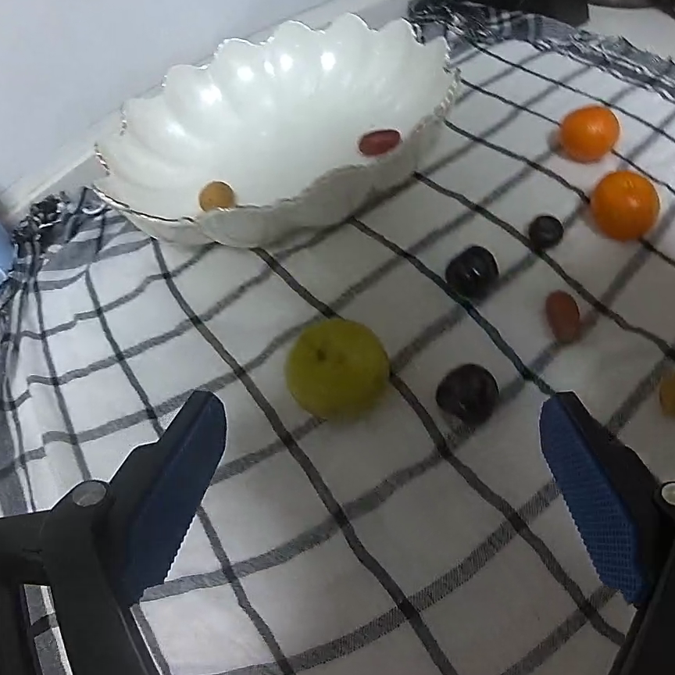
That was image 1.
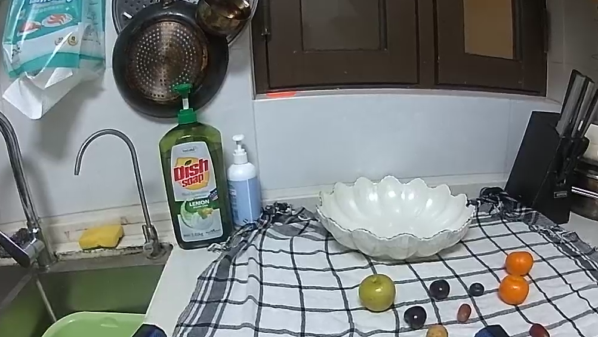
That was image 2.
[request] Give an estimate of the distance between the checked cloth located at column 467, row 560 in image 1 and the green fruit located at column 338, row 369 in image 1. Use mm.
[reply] 101 mm
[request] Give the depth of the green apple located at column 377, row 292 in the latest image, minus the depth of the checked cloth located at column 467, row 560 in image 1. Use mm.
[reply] 279 mm
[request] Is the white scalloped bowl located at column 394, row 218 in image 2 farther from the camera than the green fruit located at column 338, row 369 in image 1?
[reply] yes
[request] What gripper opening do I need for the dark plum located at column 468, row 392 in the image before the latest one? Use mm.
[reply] 27 mm
